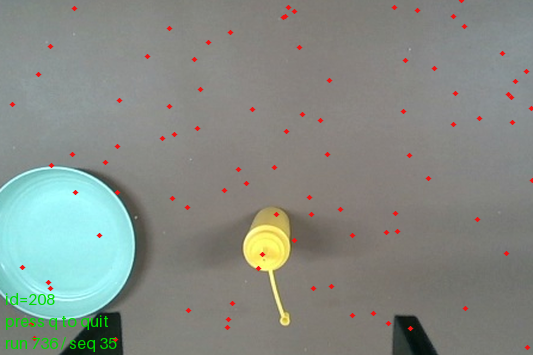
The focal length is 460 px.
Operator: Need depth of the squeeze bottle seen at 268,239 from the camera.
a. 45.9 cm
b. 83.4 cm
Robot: a
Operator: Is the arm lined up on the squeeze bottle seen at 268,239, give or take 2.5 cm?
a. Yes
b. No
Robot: b
